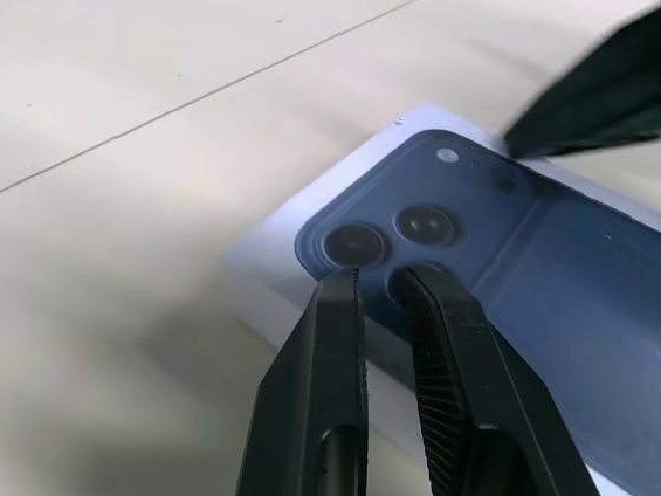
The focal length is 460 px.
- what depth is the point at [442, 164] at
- approximately 14.3 cm
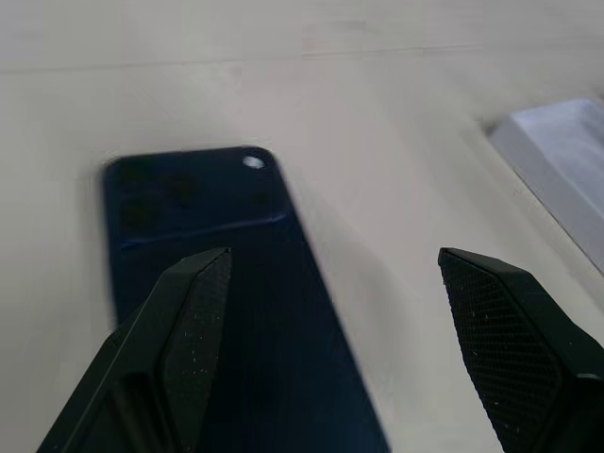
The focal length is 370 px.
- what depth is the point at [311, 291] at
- approximately 15.1 cm
